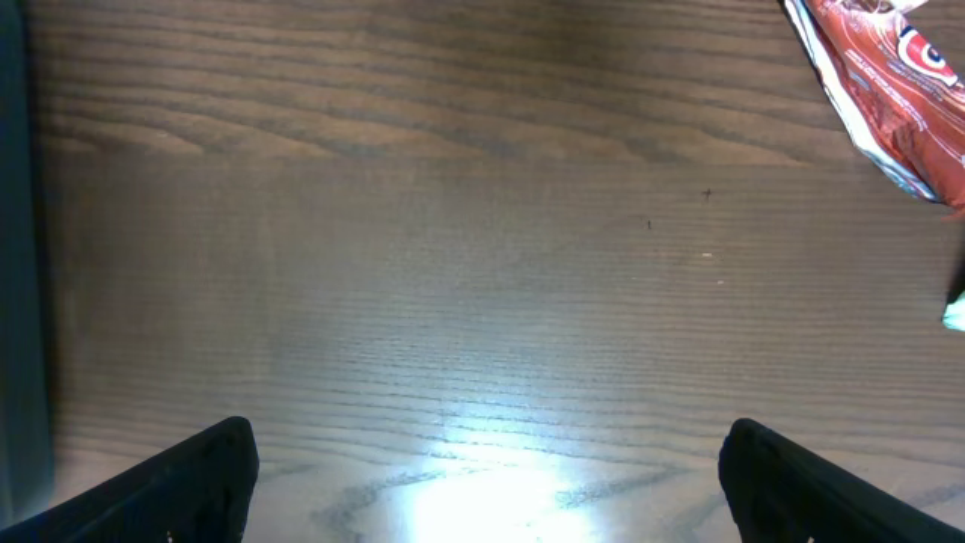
the orange-red chocolate snack wrapper left-right relation to gripper = Right
Fingers up or down in cam image for the orange-red chocolate snack wrapper = Up
depth at the orange-red chocolate snack wrapper = 27.1 centimeters
